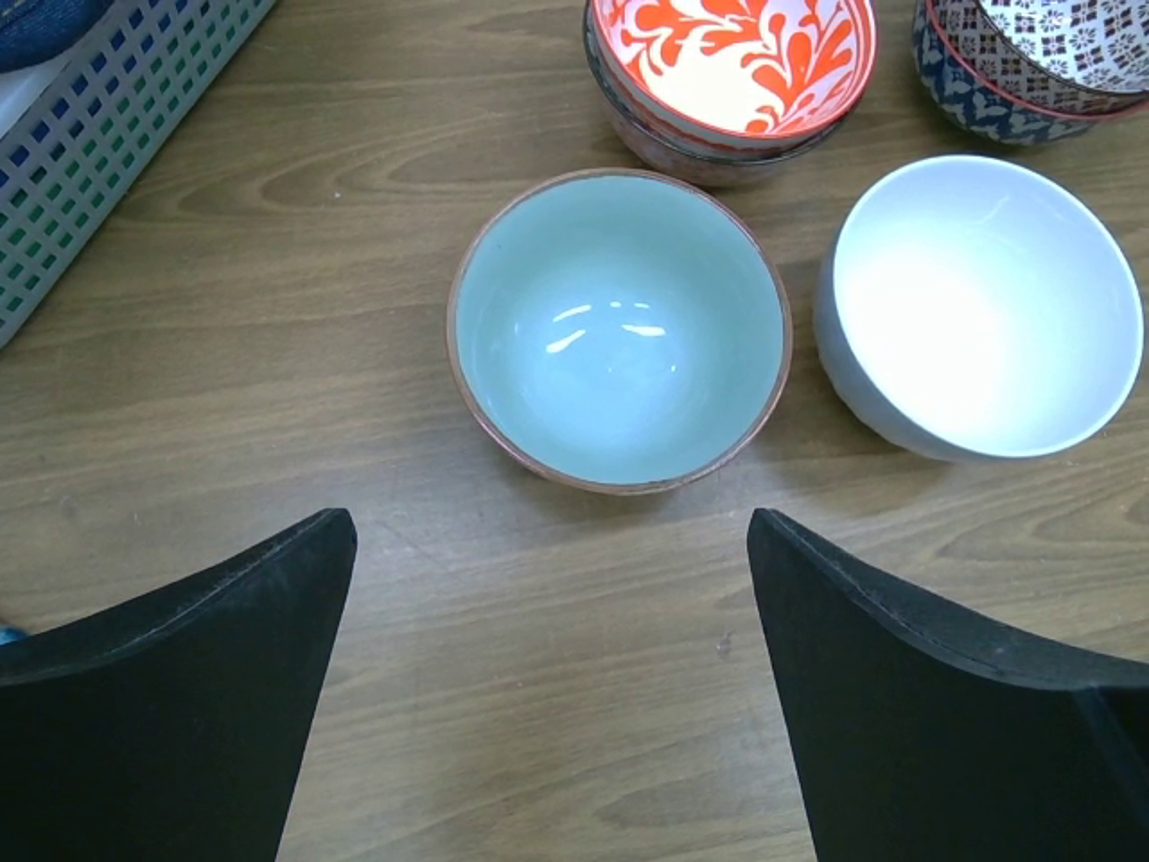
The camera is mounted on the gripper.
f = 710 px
**In this image, is the mint green bowl at column 620, row 336 narrower than 0.3 m? Answer in JSON.**
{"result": true}

**Identify whichever of the red-orange floral bowl at column 740, row 72 and the dish rack lies farther from the camera. Answer in JSON.**
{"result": "red-orange floral bowl"}

